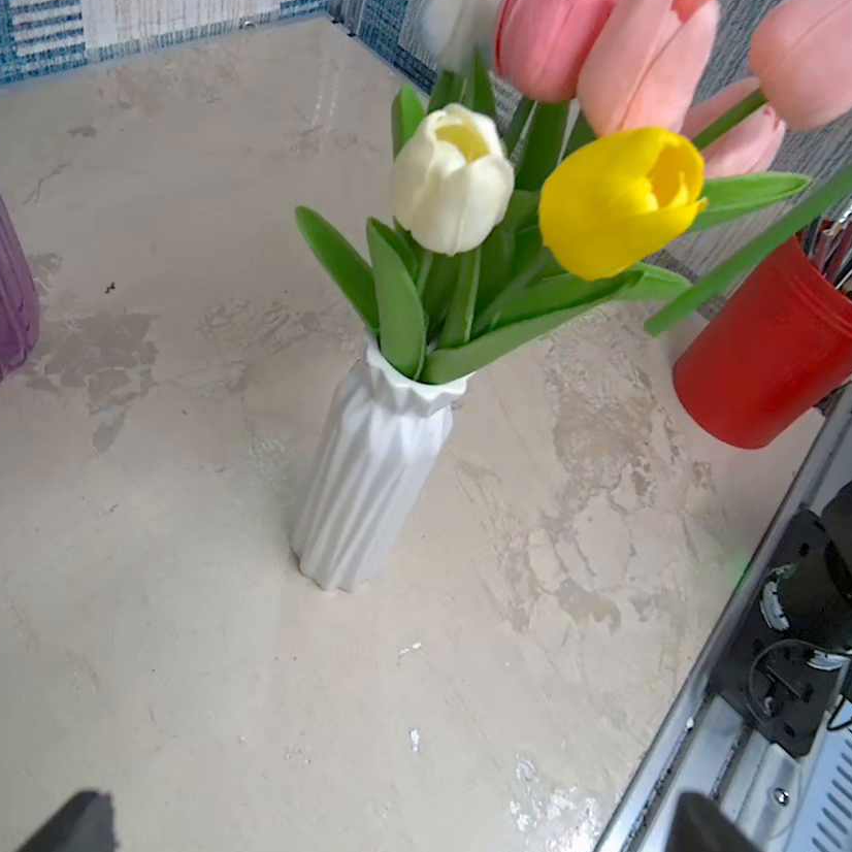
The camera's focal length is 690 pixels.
Prompt: From the camera's view, which side of the white vase at pixel <391, 418> should I push, right or left, to slide it away from the yellow tulip at pixel <625, 190>? Format: JSON
Response: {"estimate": "right"}

Prompt: In a NumPy image array indexed as img[row, col] with row 0 at the top, is the row index of the yellow tulip at pixel <625, 190> smaller than that of the white vase at pixel <391, 418>? Format: JSON
Response: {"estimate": "yes"}

Prompt: False or true: from the camera, it is false that the yellow tulip at pixel <625, 190> is left of the white vase at pixel <391, 418>? Format: JSON
Response: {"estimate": "true"}

